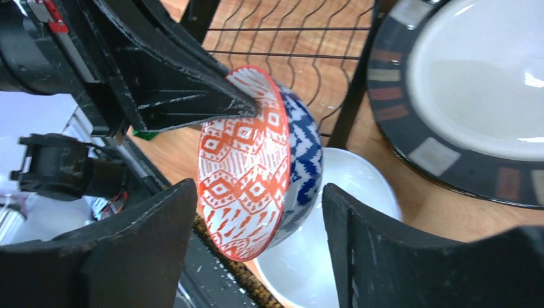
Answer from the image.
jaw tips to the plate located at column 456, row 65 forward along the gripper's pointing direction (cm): 12.0
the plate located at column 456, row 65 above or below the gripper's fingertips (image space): above
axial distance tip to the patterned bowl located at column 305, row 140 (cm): 1.1
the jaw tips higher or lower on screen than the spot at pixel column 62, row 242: higher
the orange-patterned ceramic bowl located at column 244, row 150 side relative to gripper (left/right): left
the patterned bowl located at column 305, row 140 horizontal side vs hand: right
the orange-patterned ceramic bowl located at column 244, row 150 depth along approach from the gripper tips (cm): 5.6
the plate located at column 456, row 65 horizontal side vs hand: right
